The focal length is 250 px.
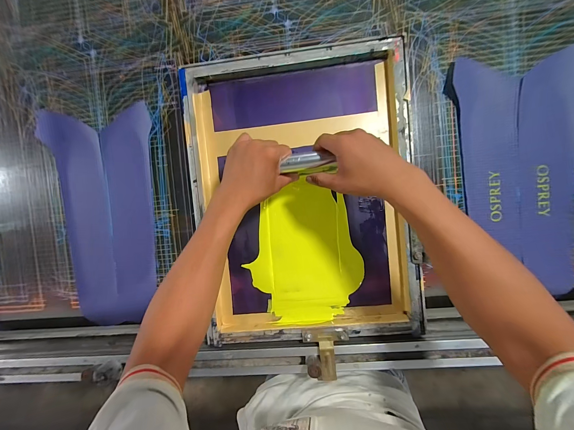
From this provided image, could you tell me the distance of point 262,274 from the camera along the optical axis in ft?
1.629

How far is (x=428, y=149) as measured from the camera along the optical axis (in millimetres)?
466

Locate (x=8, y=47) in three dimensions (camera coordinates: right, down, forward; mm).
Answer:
(-585, -353, 528)

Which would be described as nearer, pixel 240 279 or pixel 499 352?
pixel 499 352

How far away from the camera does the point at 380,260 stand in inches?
18.93

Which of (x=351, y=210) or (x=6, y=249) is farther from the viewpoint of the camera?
(x=6, y=249)

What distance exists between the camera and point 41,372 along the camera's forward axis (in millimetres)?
557

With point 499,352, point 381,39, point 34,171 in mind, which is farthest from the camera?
point 34,171

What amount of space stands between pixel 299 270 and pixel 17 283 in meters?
0.625

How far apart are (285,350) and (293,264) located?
169 mm

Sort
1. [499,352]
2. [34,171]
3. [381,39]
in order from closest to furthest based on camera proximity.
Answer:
[499,352]
[381,39]
[34,171]

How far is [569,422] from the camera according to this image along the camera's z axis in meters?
0.191

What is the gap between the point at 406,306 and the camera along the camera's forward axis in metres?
0.479

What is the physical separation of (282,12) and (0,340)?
96.2cm

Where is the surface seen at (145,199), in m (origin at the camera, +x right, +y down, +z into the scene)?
(-0.292, -0.033, 0.515)

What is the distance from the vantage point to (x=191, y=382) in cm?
135.4

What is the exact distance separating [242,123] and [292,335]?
0.423m

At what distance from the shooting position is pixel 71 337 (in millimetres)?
550

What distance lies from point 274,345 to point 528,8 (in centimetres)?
76.4

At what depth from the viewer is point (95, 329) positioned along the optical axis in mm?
572

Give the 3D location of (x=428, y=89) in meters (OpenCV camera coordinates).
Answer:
(0.259, -0.230, 0.459)

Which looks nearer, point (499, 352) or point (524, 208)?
point (499, 352)
